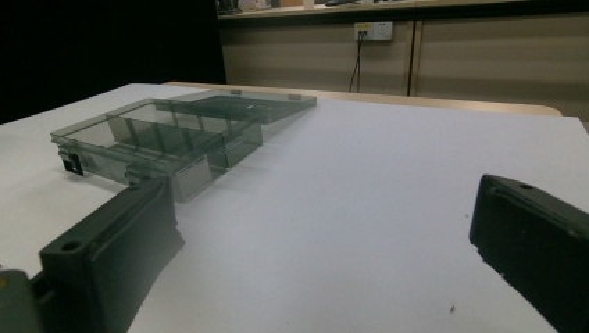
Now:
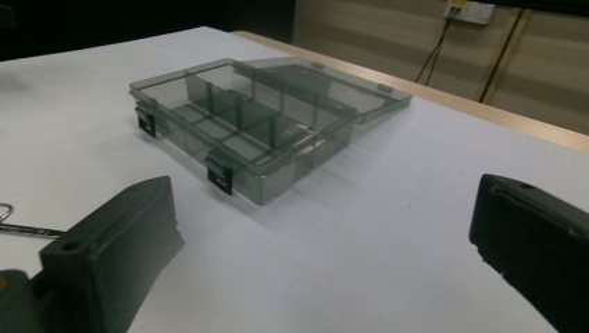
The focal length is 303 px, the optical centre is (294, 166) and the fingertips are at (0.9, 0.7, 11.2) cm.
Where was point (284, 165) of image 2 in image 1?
[196, 163]
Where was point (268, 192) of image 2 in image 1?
[187, 189]
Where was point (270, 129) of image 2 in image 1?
[186, 143]
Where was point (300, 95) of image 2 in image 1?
[214, 112]
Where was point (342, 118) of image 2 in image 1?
[249, 120]
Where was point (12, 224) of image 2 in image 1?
out of view
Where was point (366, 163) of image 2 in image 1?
[278, 153]
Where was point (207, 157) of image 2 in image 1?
[126, 172]
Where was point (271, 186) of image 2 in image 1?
[188, 183]
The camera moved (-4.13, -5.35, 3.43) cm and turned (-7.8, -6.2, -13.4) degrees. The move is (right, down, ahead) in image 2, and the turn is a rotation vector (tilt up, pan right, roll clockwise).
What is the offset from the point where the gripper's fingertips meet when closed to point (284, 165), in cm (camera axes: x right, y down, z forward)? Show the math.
Match in image 1: (196, 163)
Lens distortion: small
With the camera's turn undone = (196, 163) rotated by (7.8, 6.2, 13.4) degrees = (238, 104)
Shift in y = 104 - 165 = -61 px
Pixels from centre = 104 - 166 = -62 px
Depth = (focal length × move down - pixels from centre × move ahead) / shift = (303 × (-5.35) - (-62) × 3.43) / (-61) = (-1621.05 - (-212.66)) / (-61) = -1408.39 / (-61) = 23.1 cm
Right of the camera = (x - centre x) × depth / focal length = (284 - 294) × 23.1 / 303 = -0.8 cm
Down from the camera = (y - centre y) × depth / focal length = (165 - 166) × 23.1 / 303 = -0.1 cm
Offset = (right, down, depth) - fingertips = (-0.8, -0.1, 23.1) - (0.9, 0.7, 11.2) = (-1.7, -0.8, 11.9) cm
Between the fingers? no
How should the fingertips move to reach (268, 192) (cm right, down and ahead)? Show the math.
Match in image 1: (187, 189)
Lens distortion: small
With the camera's turn undone = (187, 189) rotated by (7.8, 6.2, 13.4) degrees = (224, 127)
Shift in y = 127 - 192 = -65 px
Pixels from centre = 127 - 166 = -39 px
Depth = (focal length × move down - pixels from centre × move ahead) / shift = (303 × (-5.35) - (-39) × 3.43) / (-65) = (-1621.05 - (-133.77)) / (-65) = -1487.28 / (-65) = 22.9 cm
Right of the camera = (x - centre x) × depth / focal length = (268 - 294) × 22.9 / 303 = -2.0 cm
Down from the camera = (y - centre y) × depth / focal length = (192 - 166) × 22.9 / 303 = 2.0 cm
Offset = (right, down, depth) - fingertips = (-2.0, 2.0, 22.9) - (0.9, 0.7, 11.2) = (-2.9, 1.3, 11.7) cm
Between the fingers? no
